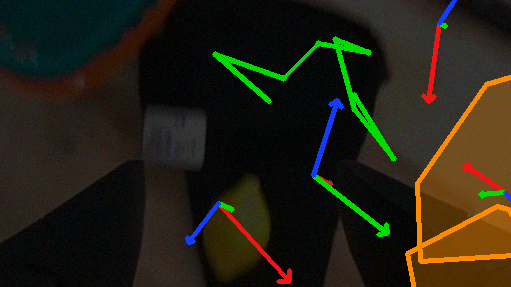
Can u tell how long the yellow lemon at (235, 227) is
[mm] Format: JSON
{"result_mm": 66}

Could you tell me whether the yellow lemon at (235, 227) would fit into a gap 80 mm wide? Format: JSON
{"result": true}

